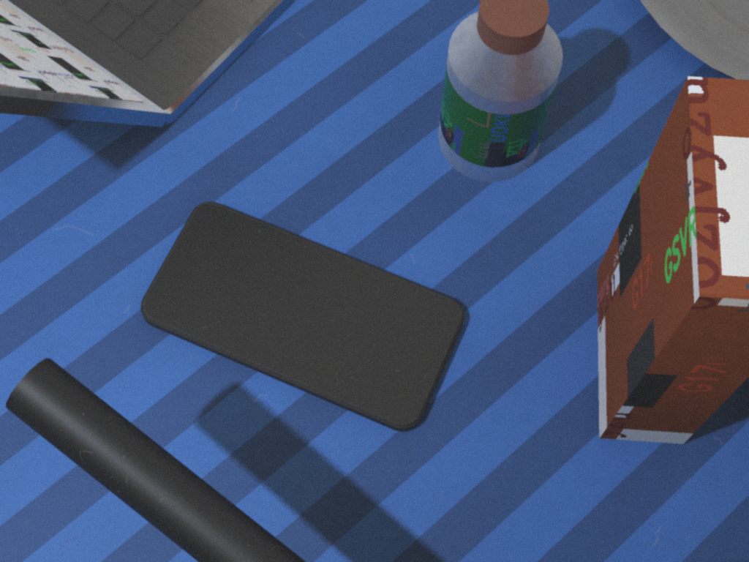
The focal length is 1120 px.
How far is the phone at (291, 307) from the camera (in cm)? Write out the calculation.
Actual span ≈ 14.4 cm
Opposite edges: (167, 254), (442, 372)
Apparent span = √((442 - 167)² + (372 - 254)²) = 299 px
Depth = focal length × actual span / apparent span = 1120 × 14.4 / 299 = 53.9 cm
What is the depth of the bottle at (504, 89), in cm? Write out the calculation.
Actual span ≈ 5.0 cm
Opposite edges: (445, 82), (553, 95)
Apparent span = √((553 - 445)² + (95 - 82)²) = 109 px
Depth = focal length × actual span / apparent span = 1120 × 5.0 / 109 = 51.4 cm
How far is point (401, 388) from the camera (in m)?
0.517
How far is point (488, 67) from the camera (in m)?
0.495
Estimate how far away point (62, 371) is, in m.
0.382
